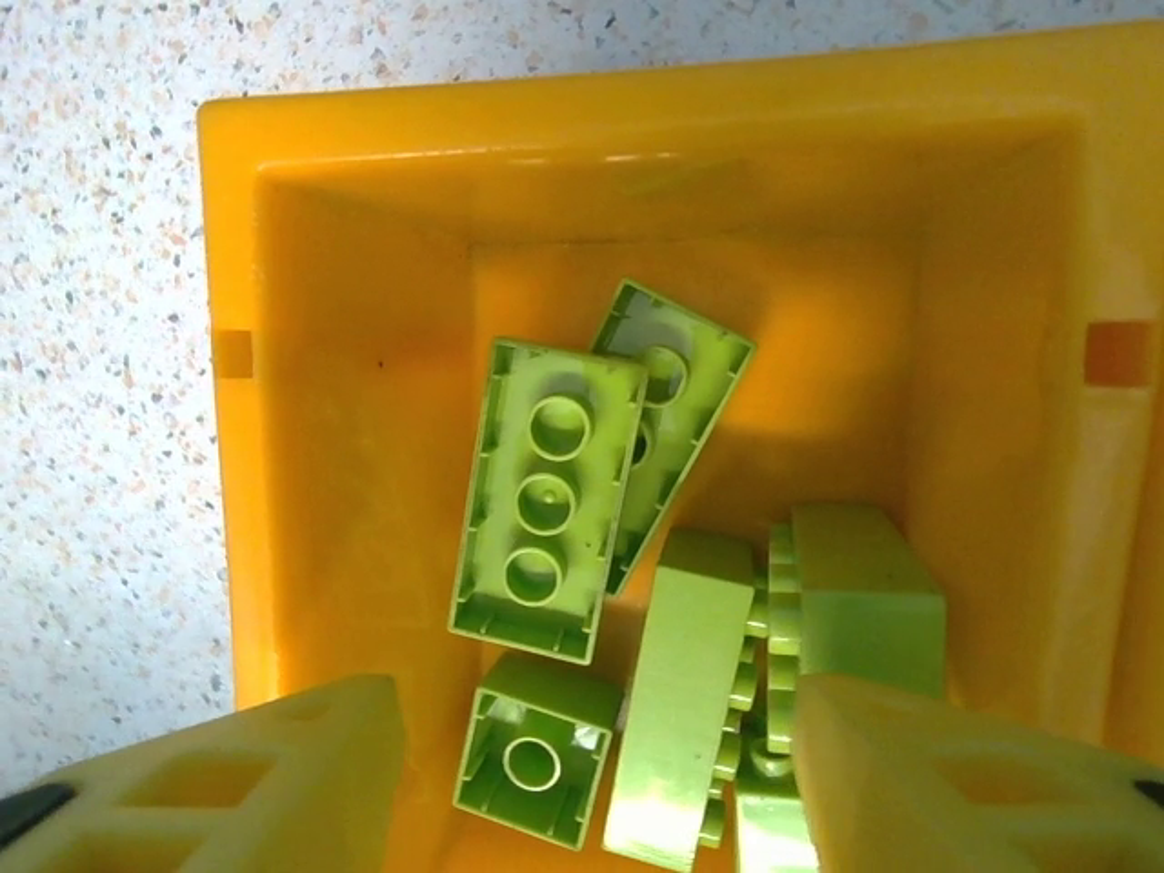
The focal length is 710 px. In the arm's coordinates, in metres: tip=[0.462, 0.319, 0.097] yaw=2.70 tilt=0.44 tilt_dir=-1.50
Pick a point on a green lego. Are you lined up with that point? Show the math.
Green lego: pixel (559, 410)
Where the gripper would land: (648, 602)
Offset right in the image: about -0.017 m
Offset up in the image: about 0.037 m
Image right, in the arm's axes = (cos(yaw), sin(yaw)) = (cos(2.70), sin(2.70)) = (-0.904, 0.427)
Image up, in the arm's axes = (-sin(yaw), cos(yaw)) = (-0.427, -0.904)
Move = offset right * image right + offset up * image up = -0.017 * (-0.904, 0.427) + 0.037 * (-0.427, -0.904) = (0.000, -0.041) m
Goal = tip + move = (0.462, 0.319) + (0.000, -0.041) = (0.462, 0.278) m
Distance to move = sqrt(0.000^2 + (-0.041)^2) = 0.041 m
Lined up (within 0.02 m)? 0.041 >= 0.02, so no
